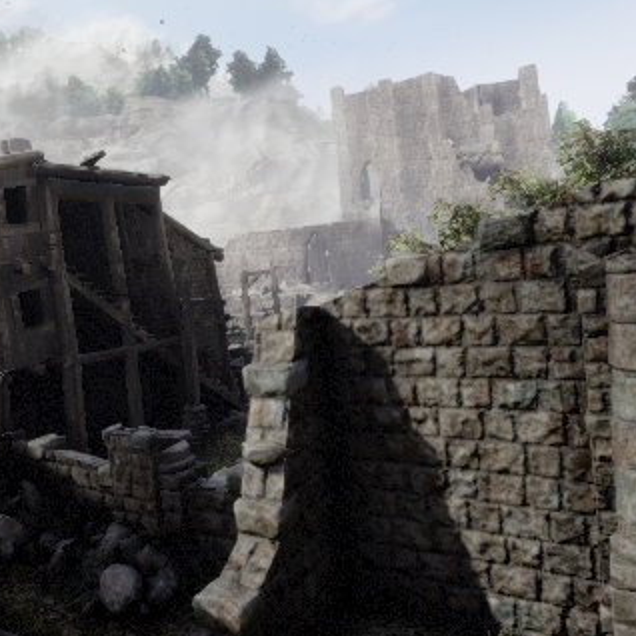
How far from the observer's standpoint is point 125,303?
19.6 m

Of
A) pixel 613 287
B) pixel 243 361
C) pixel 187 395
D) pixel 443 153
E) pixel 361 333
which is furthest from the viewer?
pixel 443 153

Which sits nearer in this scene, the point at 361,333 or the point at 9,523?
the point at 361,333

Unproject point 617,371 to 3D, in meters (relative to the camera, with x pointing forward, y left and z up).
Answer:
(8.56, -3.74, -0.65)

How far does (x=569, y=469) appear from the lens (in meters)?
9.45

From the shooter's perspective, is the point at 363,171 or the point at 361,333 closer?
the point at 361,333

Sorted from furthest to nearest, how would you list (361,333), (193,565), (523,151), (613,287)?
(523,151) → (193,565) → (361,333) → (613,287)

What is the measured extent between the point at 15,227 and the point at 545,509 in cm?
1429

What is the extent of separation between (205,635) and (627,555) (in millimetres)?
5545

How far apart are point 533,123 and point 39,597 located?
62979mm

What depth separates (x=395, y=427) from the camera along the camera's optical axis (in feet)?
34.7

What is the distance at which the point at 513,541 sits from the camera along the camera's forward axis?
996 cm

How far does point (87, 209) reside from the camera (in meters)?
21.2

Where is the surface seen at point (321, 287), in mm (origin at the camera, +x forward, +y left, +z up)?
(49073, -62, 2442)

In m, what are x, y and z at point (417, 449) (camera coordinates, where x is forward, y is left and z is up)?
(10.47, -1.53, -2.07)

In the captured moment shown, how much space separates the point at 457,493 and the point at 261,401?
11.0 feet

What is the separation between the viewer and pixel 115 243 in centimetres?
1941

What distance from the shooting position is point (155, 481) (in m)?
12.9

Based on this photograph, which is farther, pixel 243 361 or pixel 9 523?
pixel 243 361

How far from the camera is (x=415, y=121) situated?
216 feet

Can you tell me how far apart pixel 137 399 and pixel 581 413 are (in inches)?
557

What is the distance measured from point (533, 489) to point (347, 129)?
61356mm

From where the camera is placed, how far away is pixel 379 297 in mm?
10389
